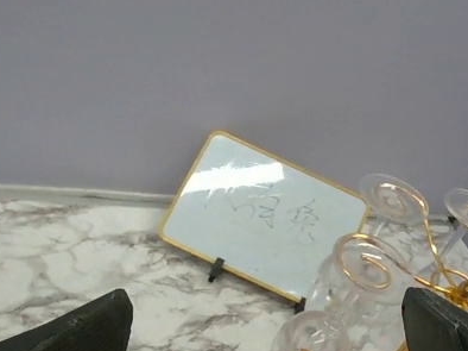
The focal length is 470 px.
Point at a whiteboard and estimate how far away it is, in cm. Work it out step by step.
Position in the image: (247, 210)
Endpoints: (238, 274), (289, 164)
Span in pixels = sqrt((289 - 238)^2 + (274 - 164)^2) = 121 px
Physical span ≈ 20.6 cm
Distance from the camera = focal length * physical span / span in pixels = 470 * 20.6 / 121 = 80.0 cm
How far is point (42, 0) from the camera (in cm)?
57.5
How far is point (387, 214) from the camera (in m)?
0.42
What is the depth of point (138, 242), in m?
0.75
